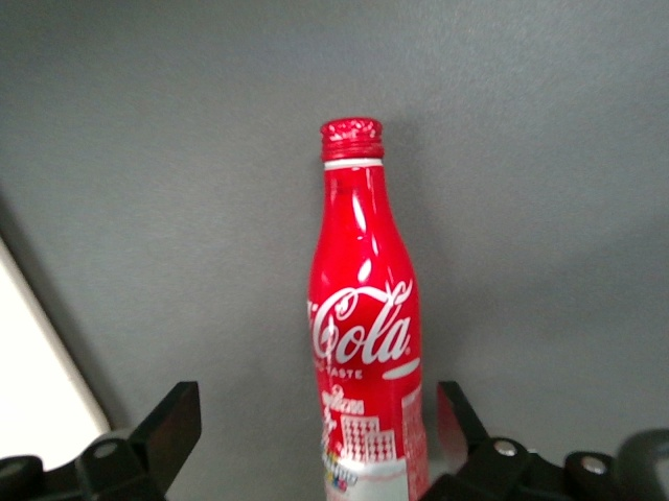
In the actual world, the bottle at pixel column 362, row 324 is how far from the tray at pixel column 27, row 365?
[A] 0.062 m
[B] 0.217 m
[C] 0.116 m
[D] 0.406 m
Answer: B
Roughly how far is the surface at column 569, row 246 from the surface at column 37, row 61 in the actual scene?
[A] 1.277 m
[B] 0.621 m
[C] 0.302 m
[D] 0.147 m
Answer: C
Check which of the surface at column 537, row 360 and the bottle at pixel column 362, row 324 is farther from the camera.
[A] the surface at column 537, row 360
[B] the bottle at pixel column 362, row 324
Answer: A
